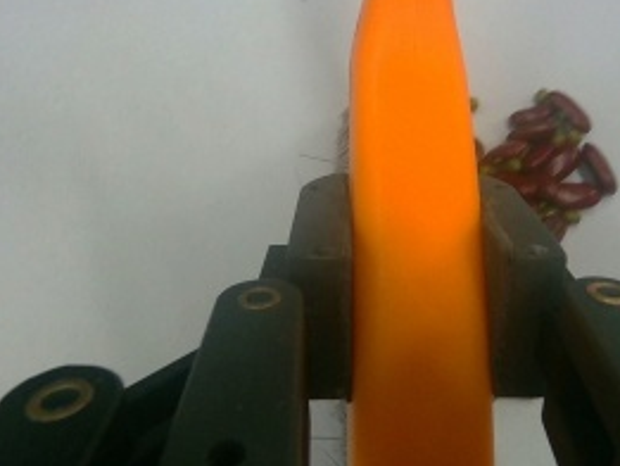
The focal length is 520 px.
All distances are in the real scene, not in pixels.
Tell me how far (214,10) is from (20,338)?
0.127 m

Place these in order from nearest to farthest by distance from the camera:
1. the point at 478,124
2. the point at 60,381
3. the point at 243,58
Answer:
1. the point at 60,381
2. the point at 478,124
3. the point at 243,58

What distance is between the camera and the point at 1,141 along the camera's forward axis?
0.189m

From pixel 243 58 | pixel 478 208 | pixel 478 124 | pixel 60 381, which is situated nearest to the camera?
pixel 60 381

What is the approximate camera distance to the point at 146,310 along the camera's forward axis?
0.532 feet

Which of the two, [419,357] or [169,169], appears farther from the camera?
[169,169]

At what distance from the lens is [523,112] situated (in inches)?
6.19

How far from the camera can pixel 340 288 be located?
7.7 centimetres

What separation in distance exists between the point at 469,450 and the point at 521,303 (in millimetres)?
23

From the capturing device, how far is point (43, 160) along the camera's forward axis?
0.184 metres

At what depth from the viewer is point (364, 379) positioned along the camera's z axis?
0.264 feet

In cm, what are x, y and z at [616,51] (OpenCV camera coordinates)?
(10.1, -6.0, 15.9)

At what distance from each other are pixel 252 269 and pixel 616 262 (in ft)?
0.352

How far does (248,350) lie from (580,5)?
0.169m

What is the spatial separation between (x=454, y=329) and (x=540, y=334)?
1.3cm

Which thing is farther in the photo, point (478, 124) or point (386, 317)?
point (478, 124)

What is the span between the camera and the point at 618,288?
0.069 metres

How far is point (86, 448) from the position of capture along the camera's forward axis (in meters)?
0.055

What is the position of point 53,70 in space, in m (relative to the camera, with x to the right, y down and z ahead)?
(-0.091, -0.059, 0.194)

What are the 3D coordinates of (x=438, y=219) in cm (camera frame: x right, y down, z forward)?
(2.1, -0.2, 8.3)

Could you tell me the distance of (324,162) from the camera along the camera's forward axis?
0.543 feet

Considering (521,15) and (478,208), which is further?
(521,15)
